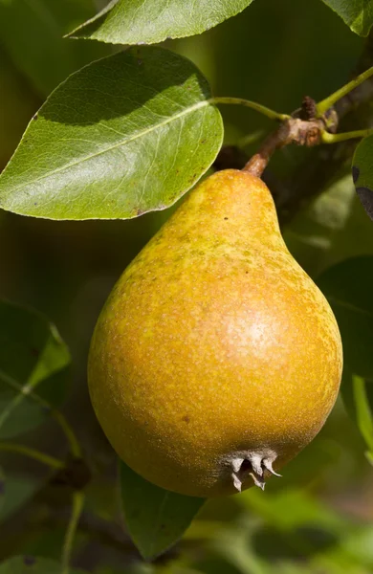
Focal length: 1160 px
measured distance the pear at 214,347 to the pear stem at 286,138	0.075 m
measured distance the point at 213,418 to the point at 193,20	0.106 m
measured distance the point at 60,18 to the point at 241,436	0.218 m
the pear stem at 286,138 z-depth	0.331 m
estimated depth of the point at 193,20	0.308 m
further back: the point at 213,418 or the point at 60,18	The point at 60,18
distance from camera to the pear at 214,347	0.287 m
